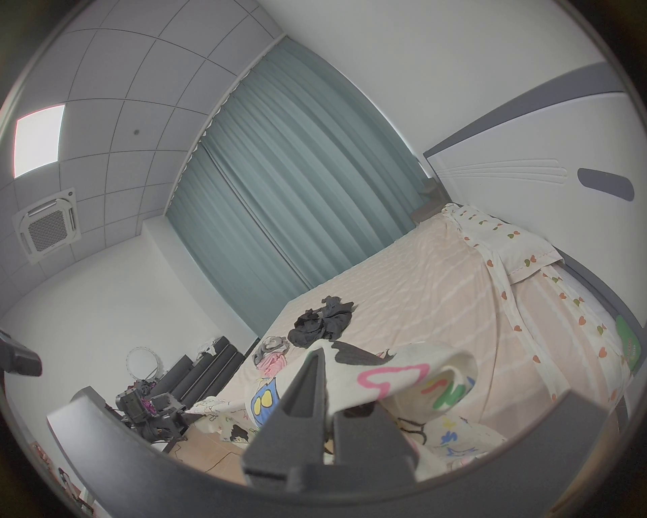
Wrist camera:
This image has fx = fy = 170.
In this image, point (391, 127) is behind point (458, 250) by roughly 75 cm.
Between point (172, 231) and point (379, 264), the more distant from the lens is point (172, 231).
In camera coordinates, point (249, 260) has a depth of 223 cm.
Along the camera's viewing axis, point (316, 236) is 186 cm out.
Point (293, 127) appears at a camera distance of 148 cm.
